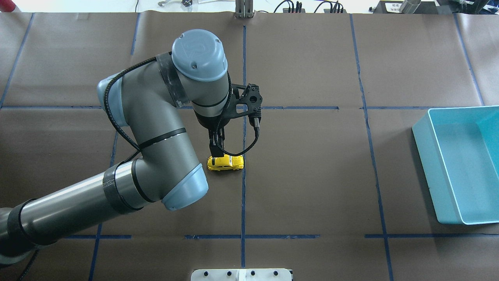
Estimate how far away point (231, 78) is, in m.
0.935
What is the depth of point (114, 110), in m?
0.390
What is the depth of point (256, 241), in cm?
75.5
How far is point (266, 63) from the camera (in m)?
0.969
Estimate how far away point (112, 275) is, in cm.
71.5
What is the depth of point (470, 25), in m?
1.027
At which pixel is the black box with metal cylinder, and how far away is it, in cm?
(393, 6), 110.2 cm
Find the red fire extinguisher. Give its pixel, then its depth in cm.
(6, 6), 114.1 cm
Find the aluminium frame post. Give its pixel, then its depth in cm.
(243, 9), 99.2 cm
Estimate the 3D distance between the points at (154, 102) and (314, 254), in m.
0.590
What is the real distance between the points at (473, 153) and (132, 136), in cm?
106.4
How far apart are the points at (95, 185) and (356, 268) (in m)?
0.669
